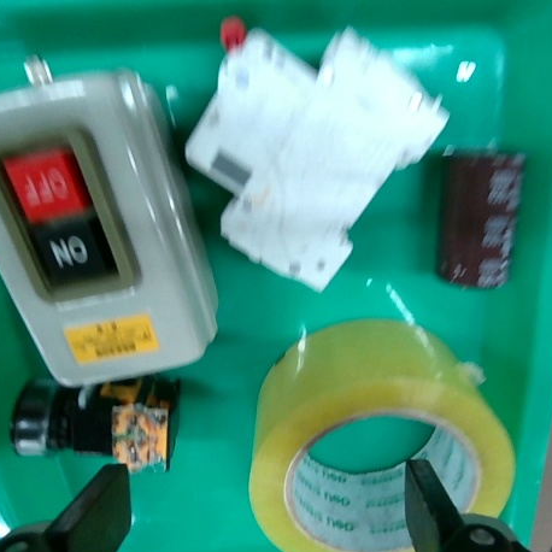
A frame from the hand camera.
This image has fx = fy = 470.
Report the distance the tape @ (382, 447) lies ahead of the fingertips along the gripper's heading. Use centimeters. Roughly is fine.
8 cm along the approach axis.
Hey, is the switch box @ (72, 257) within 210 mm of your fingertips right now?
Yes.
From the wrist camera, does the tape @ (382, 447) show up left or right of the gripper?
right
